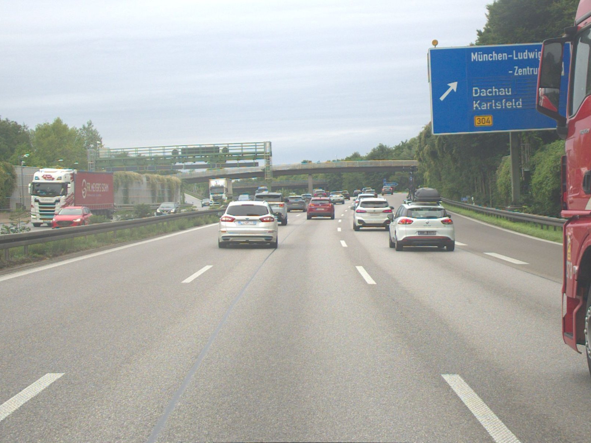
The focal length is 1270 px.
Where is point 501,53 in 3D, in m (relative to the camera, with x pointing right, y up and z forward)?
(11.85, 9.58, 72.62)

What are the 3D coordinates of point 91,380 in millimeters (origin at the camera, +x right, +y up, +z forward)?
(-1694, -1313, 10509)

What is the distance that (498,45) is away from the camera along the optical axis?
72.6 meters

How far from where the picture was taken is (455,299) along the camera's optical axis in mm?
19828

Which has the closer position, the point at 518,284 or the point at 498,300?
the point at 498,300

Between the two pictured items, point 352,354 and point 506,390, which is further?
point 352,354

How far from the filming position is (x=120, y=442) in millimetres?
8060

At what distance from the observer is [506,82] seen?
72.6m

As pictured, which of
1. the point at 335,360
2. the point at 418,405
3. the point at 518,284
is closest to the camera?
the point at 418,405

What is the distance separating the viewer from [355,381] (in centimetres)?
1075

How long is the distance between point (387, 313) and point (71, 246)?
17.9 meters

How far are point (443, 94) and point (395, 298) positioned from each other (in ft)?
178

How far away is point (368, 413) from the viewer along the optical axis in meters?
9.21

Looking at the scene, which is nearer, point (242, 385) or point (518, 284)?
point (242, 385)

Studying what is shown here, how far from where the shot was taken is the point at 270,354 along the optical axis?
1261cm

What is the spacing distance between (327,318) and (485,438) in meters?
8.41

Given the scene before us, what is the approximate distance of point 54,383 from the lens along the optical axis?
10.5 m

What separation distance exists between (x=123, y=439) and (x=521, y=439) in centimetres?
256

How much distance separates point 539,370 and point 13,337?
5955 millimetres

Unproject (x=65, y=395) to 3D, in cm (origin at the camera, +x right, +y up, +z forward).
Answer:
(-179, -135, 986)

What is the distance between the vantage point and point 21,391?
10.1m

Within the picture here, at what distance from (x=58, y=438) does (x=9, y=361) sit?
4.03 metres

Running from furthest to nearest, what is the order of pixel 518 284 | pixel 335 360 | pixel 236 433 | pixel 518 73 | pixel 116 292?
pixel 518 73
pixel 518 284
pixel 116 292
pixel 335 360
pixel 236 433
